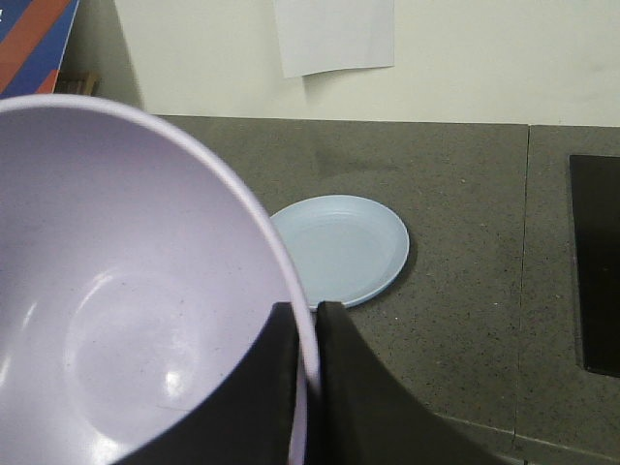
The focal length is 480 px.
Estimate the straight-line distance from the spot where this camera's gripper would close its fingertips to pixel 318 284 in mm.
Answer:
522

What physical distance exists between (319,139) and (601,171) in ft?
1.617

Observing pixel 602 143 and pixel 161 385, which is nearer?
pixel 161 385

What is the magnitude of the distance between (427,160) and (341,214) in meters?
0.215

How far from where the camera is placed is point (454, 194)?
75.8 centimetres

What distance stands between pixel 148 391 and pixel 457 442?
12.6 cm

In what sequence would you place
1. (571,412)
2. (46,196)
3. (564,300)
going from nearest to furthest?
(46,196) → (571,412) → (564,300)

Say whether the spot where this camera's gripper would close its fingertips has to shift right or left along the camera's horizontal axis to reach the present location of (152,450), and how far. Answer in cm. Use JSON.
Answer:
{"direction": "left", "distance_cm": 2.0}

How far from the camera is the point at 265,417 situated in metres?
0.069

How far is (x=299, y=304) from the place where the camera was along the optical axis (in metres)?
0.107

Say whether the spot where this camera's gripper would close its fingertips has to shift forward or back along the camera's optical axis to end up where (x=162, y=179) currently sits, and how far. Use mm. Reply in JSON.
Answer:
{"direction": "forward", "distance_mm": 26}

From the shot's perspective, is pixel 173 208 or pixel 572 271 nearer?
pixel 173 208

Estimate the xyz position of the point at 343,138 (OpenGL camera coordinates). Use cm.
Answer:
(6.9, 16.0, -95.6)

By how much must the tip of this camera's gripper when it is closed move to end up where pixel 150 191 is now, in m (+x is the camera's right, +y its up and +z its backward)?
(-0.050, 0.038, -0.030)

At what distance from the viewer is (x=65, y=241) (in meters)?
0.162

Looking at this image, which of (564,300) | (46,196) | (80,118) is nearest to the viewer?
(80,118)

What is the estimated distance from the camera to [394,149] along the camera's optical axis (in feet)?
2.929

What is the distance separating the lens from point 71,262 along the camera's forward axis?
16.6 centimetres

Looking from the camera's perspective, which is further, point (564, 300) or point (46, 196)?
point (564, 300)

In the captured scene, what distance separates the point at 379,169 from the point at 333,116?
0.231 metres

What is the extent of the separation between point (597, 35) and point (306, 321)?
2.827ft

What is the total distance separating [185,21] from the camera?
39.65 inches

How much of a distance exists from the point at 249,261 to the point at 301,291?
41mm

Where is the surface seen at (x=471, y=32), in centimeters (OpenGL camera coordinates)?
(27.9, 31.9, -82.6)

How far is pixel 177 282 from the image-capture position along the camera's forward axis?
165 millimetres

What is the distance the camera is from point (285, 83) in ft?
3.333

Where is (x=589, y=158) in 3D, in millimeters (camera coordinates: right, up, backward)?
(446, 95, -766)
